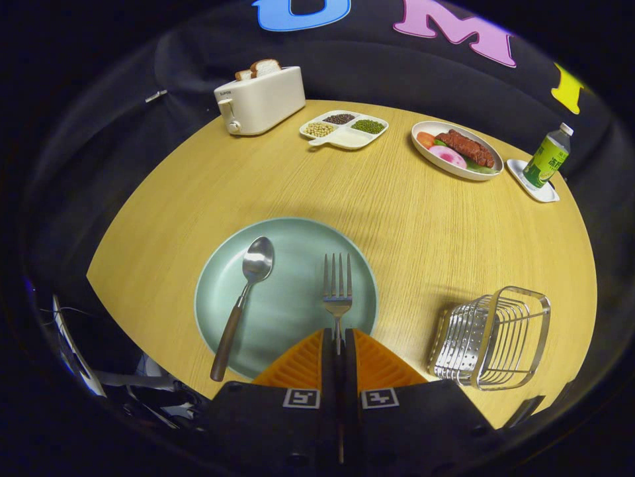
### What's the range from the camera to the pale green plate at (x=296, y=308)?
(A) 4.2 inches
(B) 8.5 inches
(B)

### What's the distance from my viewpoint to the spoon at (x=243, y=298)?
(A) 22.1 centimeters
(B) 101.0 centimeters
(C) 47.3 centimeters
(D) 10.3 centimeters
(A)

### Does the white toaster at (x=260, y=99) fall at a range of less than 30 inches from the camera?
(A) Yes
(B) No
(A)

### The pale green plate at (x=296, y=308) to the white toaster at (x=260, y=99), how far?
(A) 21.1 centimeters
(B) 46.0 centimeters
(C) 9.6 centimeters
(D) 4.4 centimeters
(B)

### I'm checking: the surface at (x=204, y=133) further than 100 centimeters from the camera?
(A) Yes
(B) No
(B)

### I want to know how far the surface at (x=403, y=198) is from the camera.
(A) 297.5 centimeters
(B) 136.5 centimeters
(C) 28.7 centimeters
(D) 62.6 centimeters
(C)

